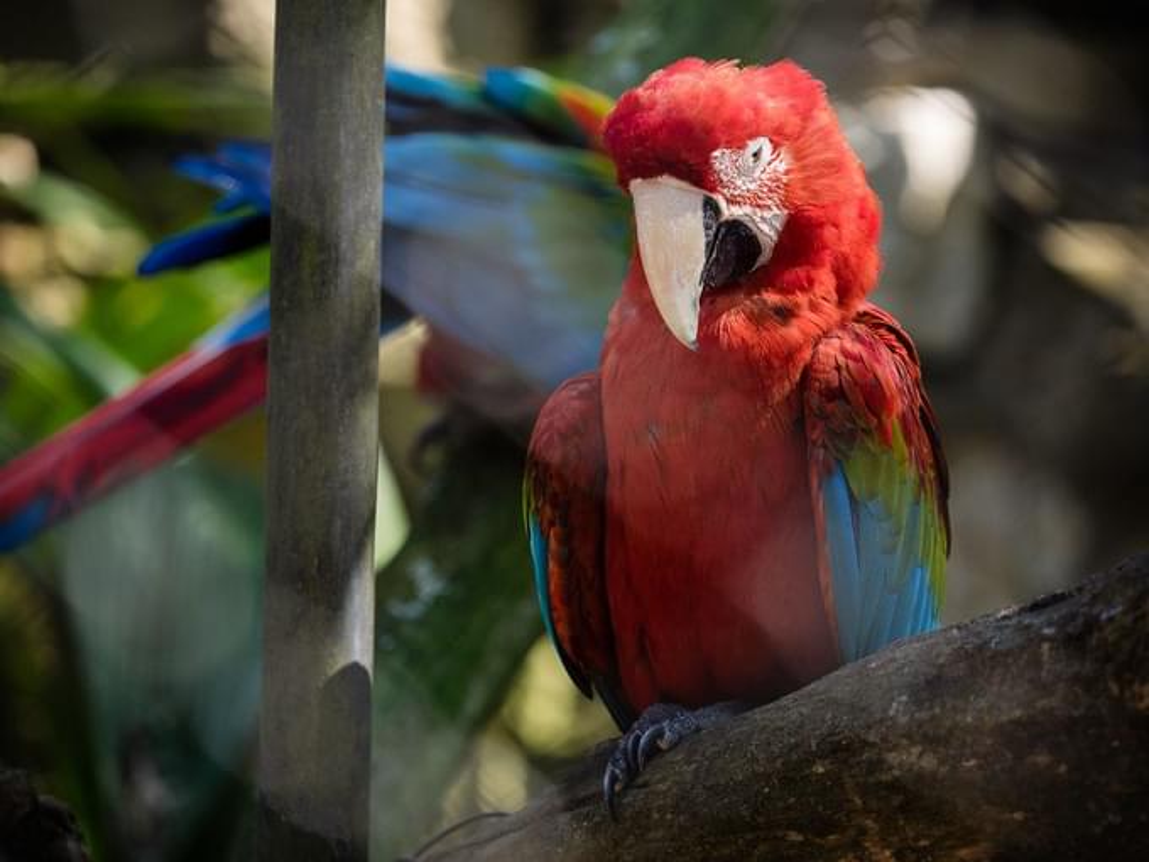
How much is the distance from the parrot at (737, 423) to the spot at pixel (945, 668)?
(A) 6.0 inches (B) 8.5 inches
(B) 8.5 inches
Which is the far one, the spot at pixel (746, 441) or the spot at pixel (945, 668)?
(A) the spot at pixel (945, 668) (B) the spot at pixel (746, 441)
(B) the spot at pixel (746, 441)
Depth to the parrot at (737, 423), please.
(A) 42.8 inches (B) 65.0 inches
(A) 42.8 inches
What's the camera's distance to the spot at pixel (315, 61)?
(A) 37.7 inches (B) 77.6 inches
(A) 37.7 inches
